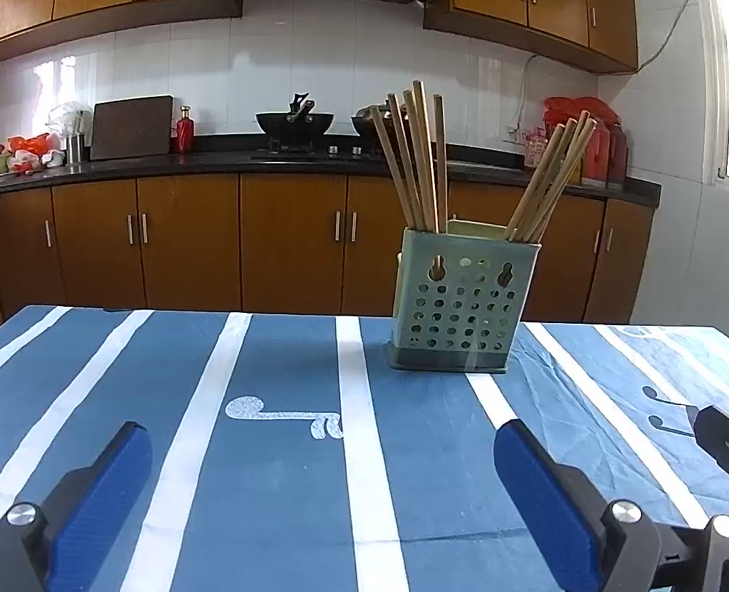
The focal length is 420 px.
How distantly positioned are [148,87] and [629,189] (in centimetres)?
252.9

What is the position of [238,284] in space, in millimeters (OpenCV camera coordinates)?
(-473, -44, 1526)

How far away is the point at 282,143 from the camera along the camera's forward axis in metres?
1.62

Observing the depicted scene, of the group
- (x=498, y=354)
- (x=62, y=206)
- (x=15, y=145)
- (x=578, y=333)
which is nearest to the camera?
(x=498, y=354)

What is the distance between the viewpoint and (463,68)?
6.255 feet

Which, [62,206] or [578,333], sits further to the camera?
[62,206]

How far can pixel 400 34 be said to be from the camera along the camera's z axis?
1.80 meters

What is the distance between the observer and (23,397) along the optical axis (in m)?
0.29

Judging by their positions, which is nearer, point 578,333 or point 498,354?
point 498,354

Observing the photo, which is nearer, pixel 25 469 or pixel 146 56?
pixel 25 469

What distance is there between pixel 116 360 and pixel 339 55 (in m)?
1.89

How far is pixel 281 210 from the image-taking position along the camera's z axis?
1.45 metres

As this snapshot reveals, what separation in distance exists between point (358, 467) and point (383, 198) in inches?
51.55

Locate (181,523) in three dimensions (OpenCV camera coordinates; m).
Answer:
(-0.113, 0.144, 0.216)

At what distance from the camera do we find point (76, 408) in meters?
0.30

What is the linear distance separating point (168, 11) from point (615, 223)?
2.27 meters

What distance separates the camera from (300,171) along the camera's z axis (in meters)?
1.42

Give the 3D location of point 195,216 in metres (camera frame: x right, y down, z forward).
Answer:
(-0.605, -0.293, 1.401)

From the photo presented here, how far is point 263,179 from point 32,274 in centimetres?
107.7

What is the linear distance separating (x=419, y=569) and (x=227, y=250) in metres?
1.41

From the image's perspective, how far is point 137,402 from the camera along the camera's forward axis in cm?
32.3

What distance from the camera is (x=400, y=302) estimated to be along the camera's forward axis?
400 millimetres

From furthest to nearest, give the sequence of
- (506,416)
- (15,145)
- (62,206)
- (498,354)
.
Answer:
(15,145), (62,206), (498,354), (506,416)
